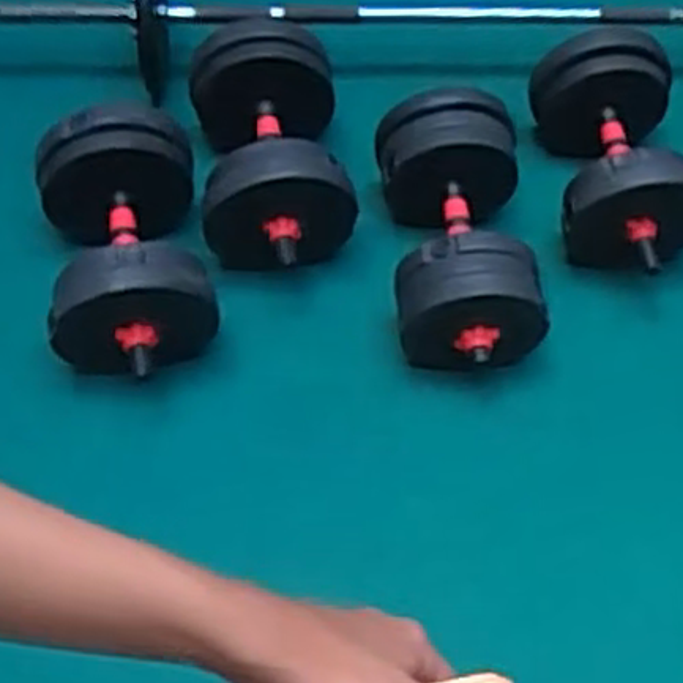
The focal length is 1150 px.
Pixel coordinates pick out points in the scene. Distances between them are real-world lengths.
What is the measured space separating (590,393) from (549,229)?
0.225 meters

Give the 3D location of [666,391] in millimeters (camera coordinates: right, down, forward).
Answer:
(426, 66, 1493)

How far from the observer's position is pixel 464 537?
153.1 cm

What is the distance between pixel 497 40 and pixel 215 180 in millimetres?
505

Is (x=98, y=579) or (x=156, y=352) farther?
(x=156, y=352)

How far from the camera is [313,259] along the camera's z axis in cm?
144.0

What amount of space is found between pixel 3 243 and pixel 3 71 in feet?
0.769

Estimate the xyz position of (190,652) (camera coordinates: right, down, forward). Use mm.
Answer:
(-57, 117, 443)

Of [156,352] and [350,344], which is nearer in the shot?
[156,352]

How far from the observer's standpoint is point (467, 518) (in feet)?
5.024

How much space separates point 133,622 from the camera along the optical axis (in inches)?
16.96

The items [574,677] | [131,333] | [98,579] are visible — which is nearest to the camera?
[98,579]

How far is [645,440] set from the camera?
4.934 ft

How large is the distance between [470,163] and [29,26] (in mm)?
635

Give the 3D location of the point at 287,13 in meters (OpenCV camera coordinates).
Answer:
(-0.073, -0.447, 1.544)

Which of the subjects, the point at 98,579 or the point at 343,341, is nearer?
the point at 98,579

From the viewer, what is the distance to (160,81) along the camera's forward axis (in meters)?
1.582

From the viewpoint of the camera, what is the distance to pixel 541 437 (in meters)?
1.530

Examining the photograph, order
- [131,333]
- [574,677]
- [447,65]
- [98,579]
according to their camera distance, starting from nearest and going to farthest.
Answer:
1. [98,579]
2. [131,333]
3. [574,677]
4. [447,65]

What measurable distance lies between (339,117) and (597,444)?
1.934 feet

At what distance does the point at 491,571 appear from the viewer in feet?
4.973

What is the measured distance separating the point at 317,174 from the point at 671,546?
661mm

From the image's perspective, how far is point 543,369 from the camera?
1527 millimetres
